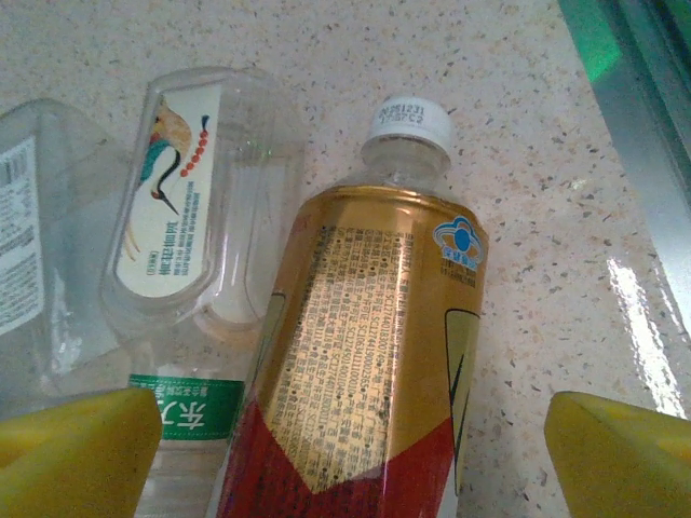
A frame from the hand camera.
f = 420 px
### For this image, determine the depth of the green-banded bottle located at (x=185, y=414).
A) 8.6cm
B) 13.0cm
B

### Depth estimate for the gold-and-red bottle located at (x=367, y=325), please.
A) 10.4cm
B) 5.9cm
A

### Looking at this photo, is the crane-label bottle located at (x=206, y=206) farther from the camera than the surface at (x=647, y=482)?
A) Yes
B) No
A

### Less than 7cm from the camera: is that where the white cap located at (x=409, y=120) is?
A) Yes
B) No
B

